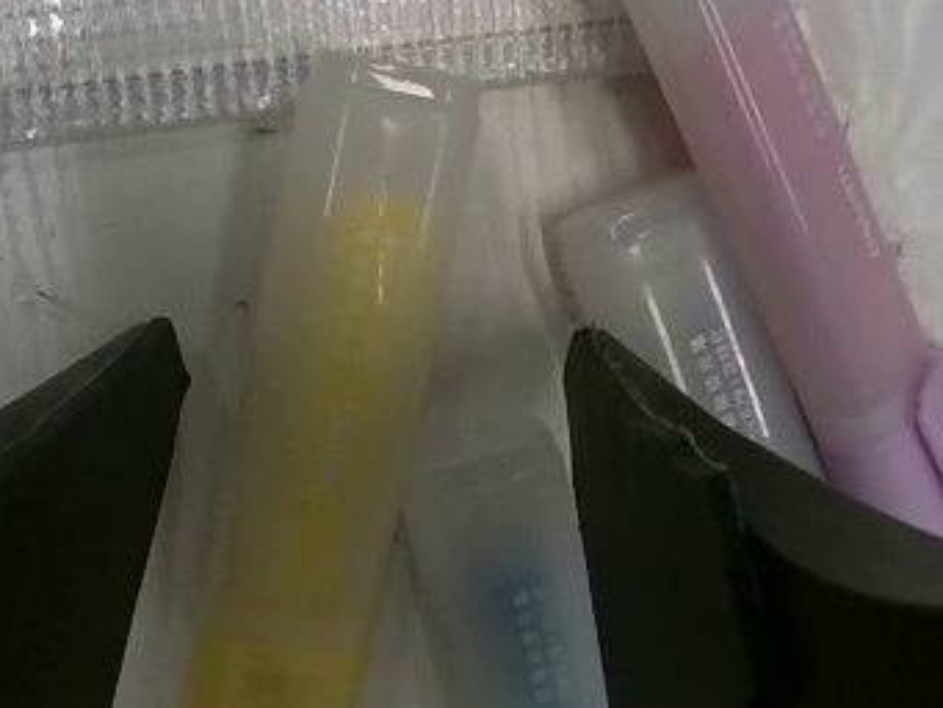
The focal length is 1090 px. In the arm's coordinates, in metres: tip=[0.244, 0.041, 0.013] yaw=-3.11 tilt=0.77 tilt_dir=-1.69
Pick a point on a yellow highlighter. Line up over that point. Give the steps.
Yellow highlighter: at (316, 466)
Going straight down, the gripper lands at: (366, 352)
Error right in the picture ≈ -0.008 m
Error up in the picture ≈ -0.011 m
Picture right, in the arm's axes = (cos(yaw), sin(yaw)) = (cos(-3.11), sin(-3.11)) = (-1.000, -0.032)
Picture up, in the arm's axes = (-sin(yaw), cos(yaw)) = (0.032, -1.000)
Move = error right * picture right + error up * picture up = -0.008 * (-1.000, -0.032) + (-0.011) * (0.032, -1.000) = (0.008, 0.011) m
Target = tip + move = (0.244, 0.041) + (0.008, 0.011) = (0.252, 0.052) m
Distance to move = sqrt(0.008^2 + 0.011^2) = 0.014 m
Lined up before moving (within 0.02 m)? 0.014 < 0.02, so yes
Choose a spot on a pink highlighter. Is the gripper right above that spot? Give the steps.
Pink highlighter: at (800, 272)
Going straight down, the gripper lands at: (366, 352)
Error right in the picture ≈ 0.057 m
Error up in the picture ≈ 0.012 m
Picture right, in the arm's axes = (cos(yaw), sin(yaw)) = (cos(-3.11), sin(-3.11)) = (-1.000, -0.032)
Picture up, in the arm's axes = (-sin(yaw), cos(yaw)) = (0.032, -1.000)
Move = error right * picture right + error up * picture up = 0.057 * (-1.000, -0.032) + 0.012 * (0.032, -1.000) = (-0.057, -0.014) m
Target = tip + move = (0.244, 0.041) + (-0.057, -0.014) = (0.187, 0.027) m
Distance to move = sqrt((-0.057)^2 + (-0.014)^2) = 0.059 m
Lined up (within 0.02 m)? 0.059 >= 0.02, so no
